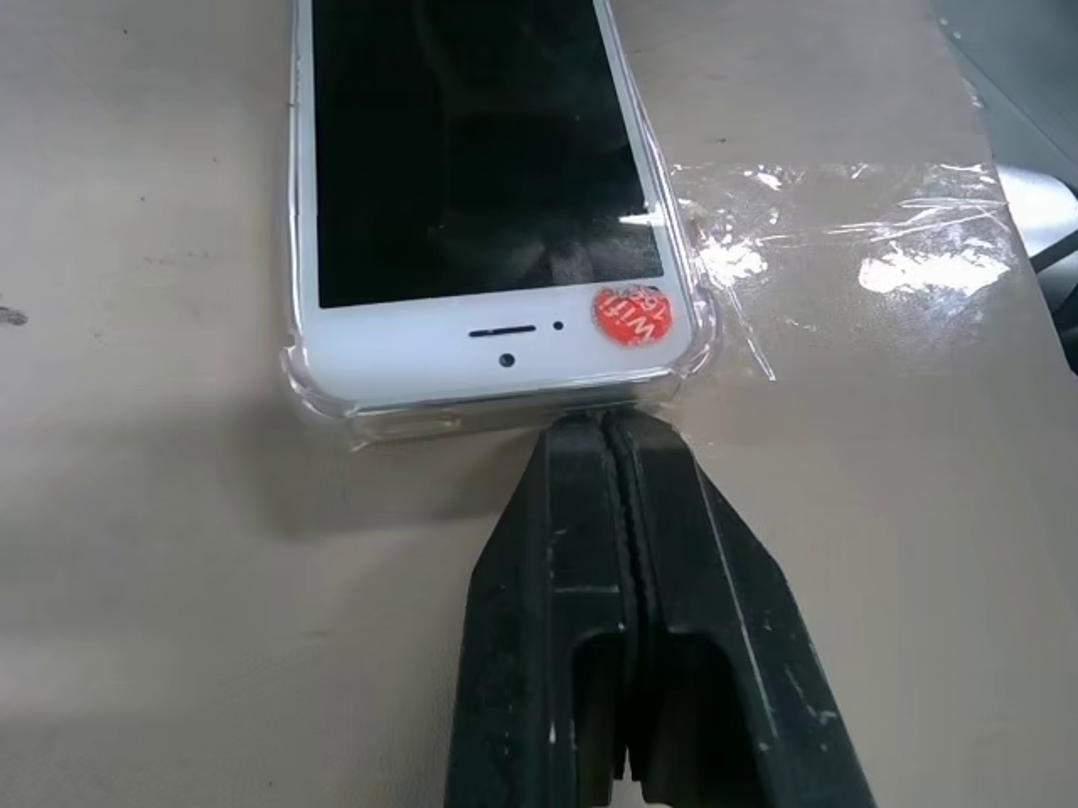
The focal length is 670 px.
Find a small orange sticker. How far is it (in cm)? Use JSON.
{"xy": [634, 313], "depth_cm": 9.5}
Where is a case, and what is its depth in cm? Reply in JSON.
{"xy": [310, 386], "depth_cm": 8.9}
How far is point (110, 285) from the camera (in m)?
0.103
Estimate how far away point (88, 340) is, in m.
0.100
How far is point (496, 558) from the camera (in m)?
0.071
